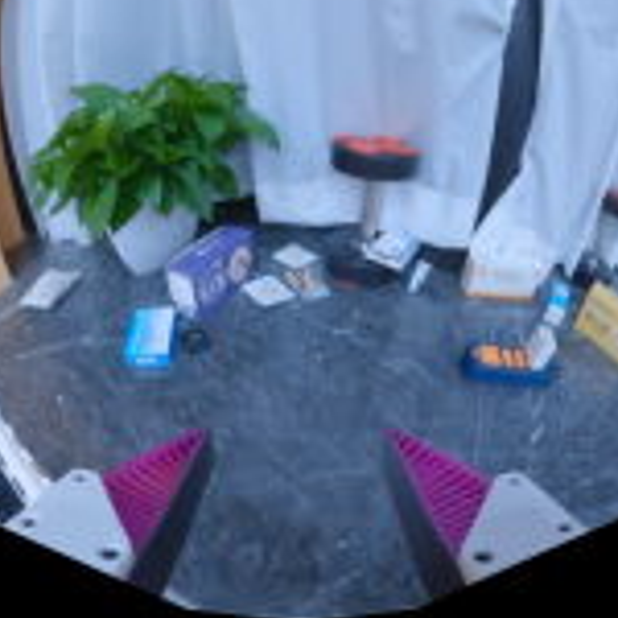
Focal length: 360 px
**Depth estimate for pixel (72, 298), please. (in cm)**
63.7

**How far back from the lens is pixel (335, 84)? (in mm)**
568

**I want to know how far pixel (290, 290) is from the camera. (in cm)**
68.7

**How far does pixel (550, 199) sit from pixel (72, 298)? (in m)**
1.013

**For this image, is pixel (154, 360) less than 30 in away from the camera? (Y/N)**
Y

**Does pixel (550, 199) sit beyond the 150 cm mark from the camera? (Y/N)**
N

